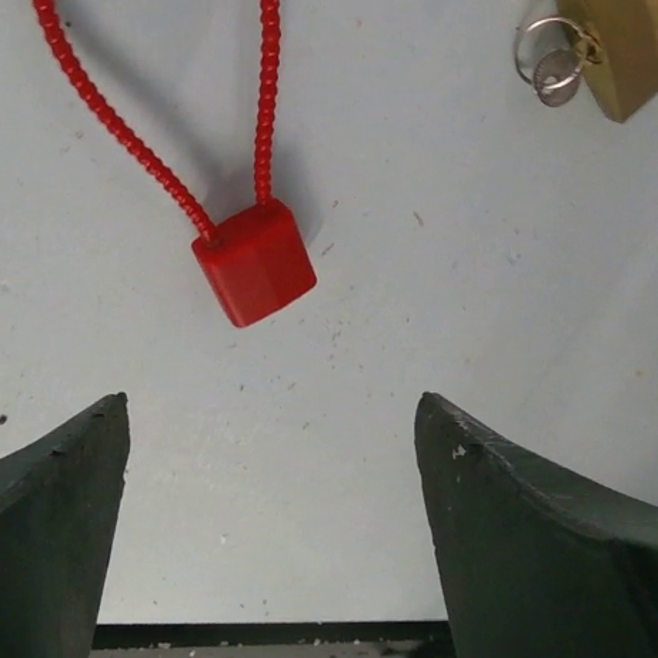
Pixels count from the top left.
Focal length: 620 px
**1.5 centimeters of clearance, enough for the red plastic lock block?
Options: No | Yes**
No

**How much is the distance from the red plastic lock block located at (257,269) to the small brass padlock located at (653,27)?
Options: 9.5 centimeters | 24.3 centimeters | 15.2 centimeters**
15.2 centimeters

